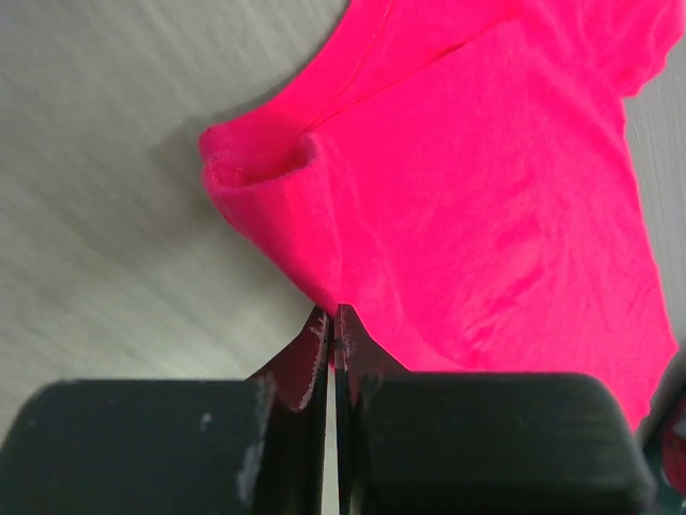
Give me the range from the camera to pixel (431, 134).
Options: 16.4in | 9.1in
9.1in

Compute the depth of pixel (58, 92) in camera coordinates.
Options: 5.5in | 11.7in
5.5in

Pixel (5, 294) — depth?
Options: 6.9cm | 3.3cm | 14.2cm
14.2cm

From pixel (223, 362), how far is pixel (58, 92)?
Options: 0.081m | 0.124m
0.124m

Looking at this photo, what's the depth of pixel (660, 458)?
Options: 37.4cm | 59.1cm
59.1cm

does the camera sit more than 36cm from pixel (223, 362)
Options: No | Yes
No

